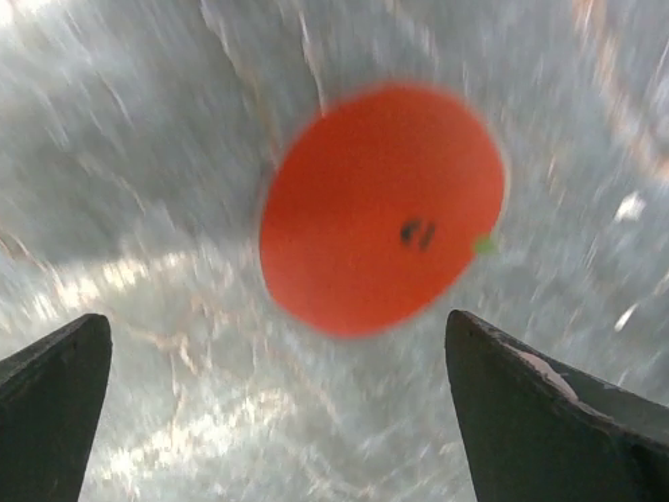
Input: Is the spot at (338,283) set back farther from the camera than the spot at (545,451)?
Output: yes
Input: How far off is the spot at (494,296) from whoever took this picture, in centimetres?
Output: 21.3 centimeters
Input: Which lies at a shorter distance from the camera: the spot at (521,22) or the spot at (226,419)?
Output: the spot at (521,22)
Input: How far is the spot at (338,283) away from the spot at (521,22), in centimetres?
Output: 9.5 centimeters
